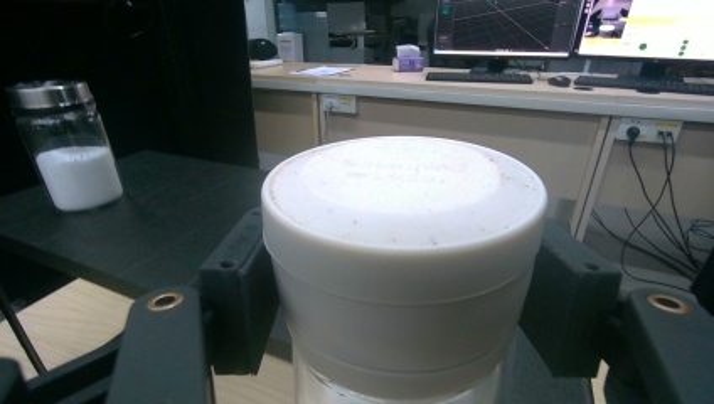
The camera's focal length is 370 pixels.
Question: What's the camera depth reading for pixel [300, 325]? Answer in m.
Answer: Roughly 0.07 m.

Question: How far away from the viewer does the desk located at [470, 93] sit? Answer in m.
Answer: Roughly 1.31 m.

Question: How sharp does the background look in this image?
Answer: The background looks slightly soft and grainy.

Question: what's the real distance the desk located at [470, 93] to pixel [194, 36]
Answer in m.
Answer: Roughly 1.05 m.

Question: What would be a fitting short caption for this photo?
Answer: Gripper holding a white-lidded jar

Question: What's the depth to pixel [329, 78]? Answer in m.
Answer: Roughly 1.52 m.

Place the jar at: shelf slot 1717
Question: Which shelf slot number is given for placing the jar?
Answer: Slot 1717

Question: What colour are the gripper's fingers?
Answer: The gripper's fingers are dark grey.

